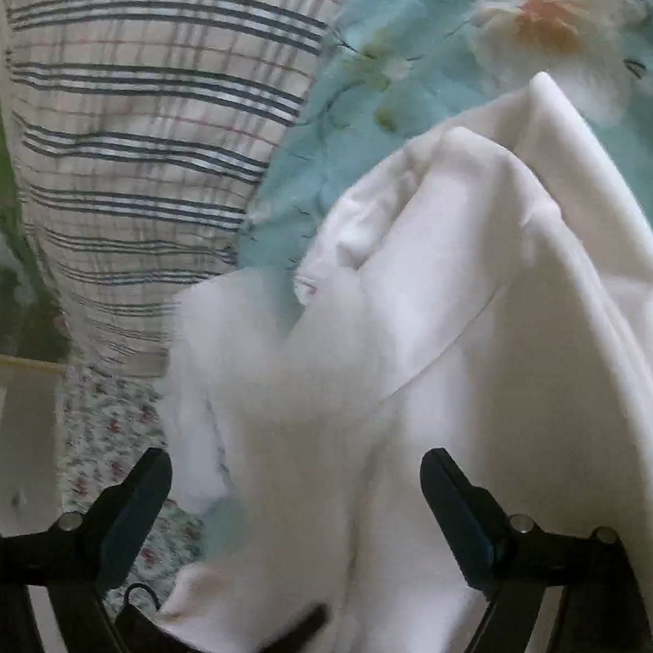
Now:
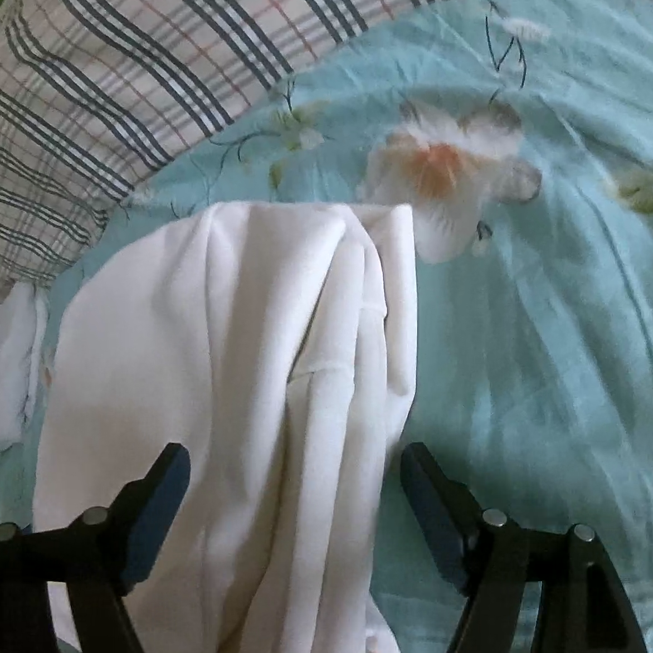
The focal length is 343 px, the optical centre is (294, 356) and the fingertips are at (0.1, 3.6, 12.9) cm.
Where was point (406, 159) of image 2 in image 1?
[510, 31]
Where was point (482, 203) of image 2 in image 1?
[614, 38]
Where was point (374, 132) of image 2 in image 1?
[455, 26]
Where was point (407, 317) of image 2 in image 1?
[622, 195]
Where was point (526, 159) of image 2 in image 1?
out of view
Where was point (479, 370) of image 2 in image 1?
out of view
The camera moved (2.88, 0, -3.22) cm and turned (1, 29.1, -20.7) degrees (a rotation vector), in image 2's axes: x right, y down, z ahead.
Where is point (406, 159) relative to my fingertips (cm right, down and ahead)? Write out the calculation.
Match in image 1: (510, 31)
Lens distortion: too large to triangulate
Depth ~ 15.7 cm
Right of the camera ~ 6.1 cm
Down from the camera ~ -10.8 cm
Offset = (right, down, depth) - fingertips = (6.1, -10.8, 15.7) - (0.1, 3.6, 12.9) = (6.0, -14.4, 2.8) cm
Is that point where the fingertips would close? no
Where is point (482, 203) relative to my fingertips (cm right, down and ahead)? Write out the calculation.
Match in image 1: (614, 38)
Lens distortion: too large to triangulate
Depth ~ 12.5 cm
Right of the camera ~ 8.4 cm
Down from the camera ~ -6.9 cm
Offset = (right, down, depth) - fingertips = (8.4, -6.9, 12.5) - (0.1, 3.6, 12.9) = (8.3, -10.5, -0.4) cm
Is that point where the fingertips would close? no
